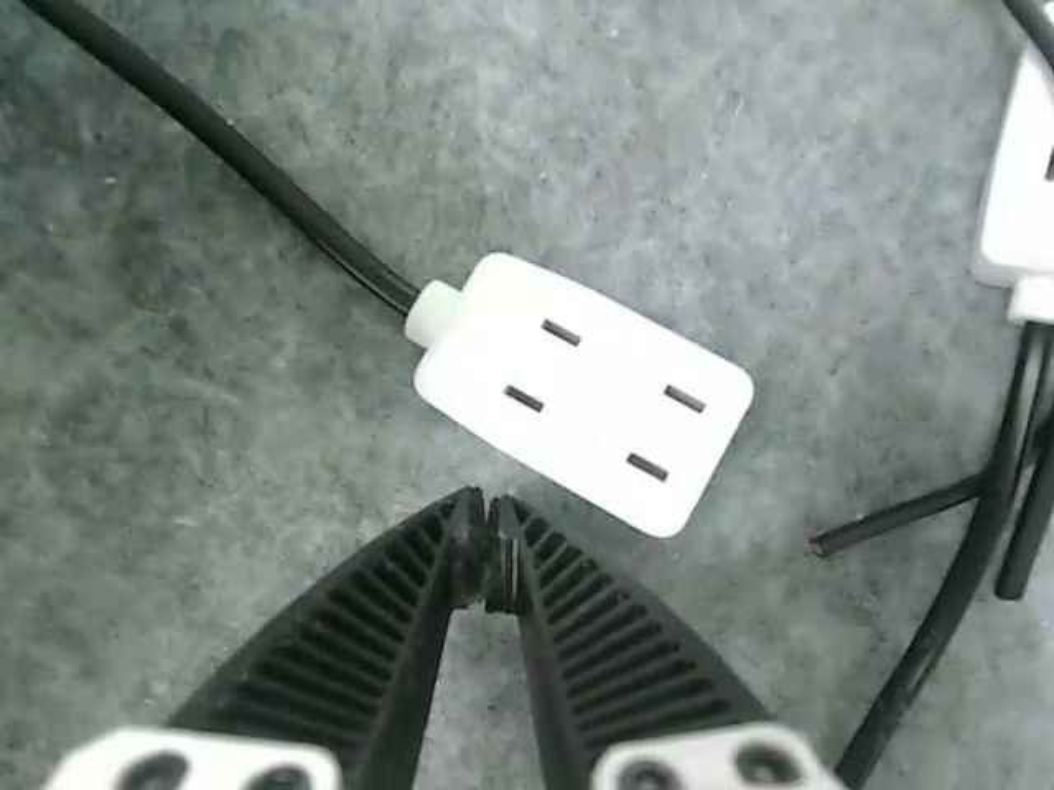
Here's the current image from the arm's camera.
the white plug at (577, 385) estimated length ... 59 mm
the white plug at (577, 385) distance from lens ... 129 mm
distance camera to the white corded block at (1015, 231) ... 136 mm
